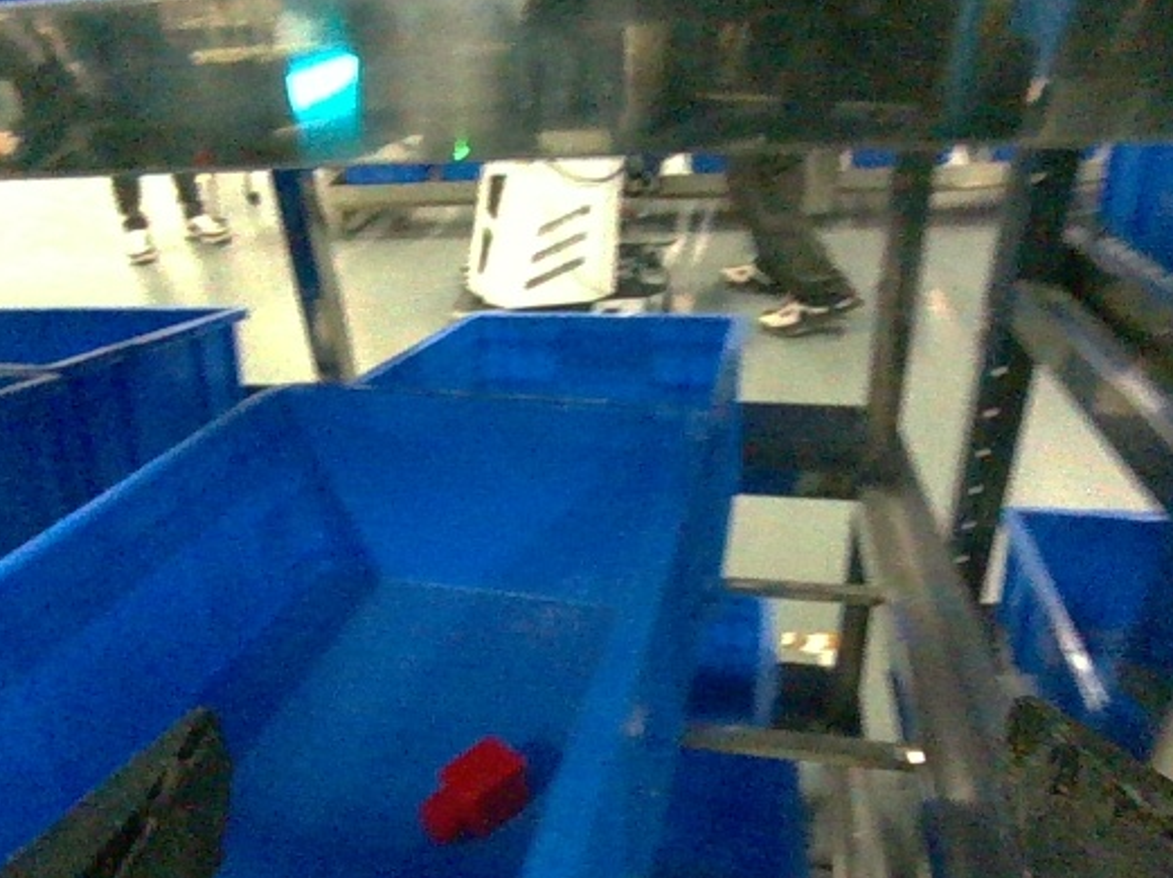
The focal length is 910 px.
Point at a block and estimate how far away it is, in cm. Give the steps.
Position in the image: (476, 791)
Edges: (432, 839), (519, 752)
Apparent size = √((519 - 432)² + (839 - 752)²) = 123 px
Real size ≈ 6.4 cm
Distance = focal length × real size / apparent size = 910 × 6.4 / 123 = 47.3 cm
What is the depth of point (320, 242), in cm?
107.5
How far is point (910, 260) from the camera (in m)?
0.92
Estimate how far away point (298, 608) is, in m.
0.68
